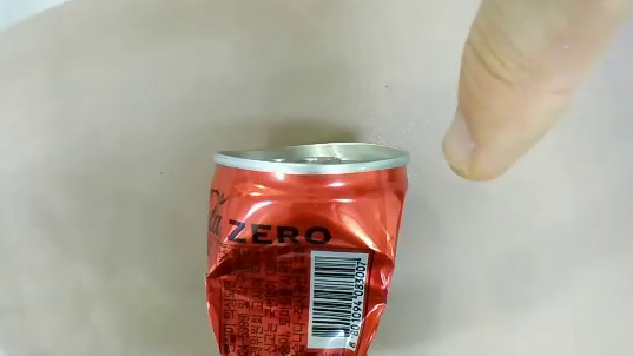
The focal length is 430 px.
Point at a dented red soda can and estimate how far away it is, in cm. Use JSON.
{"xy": [302, 287], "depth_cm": 9.3}
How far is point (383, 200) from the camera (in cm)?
9.2
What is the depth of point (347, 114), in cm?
13.1
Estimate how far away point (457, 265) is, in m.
0.148
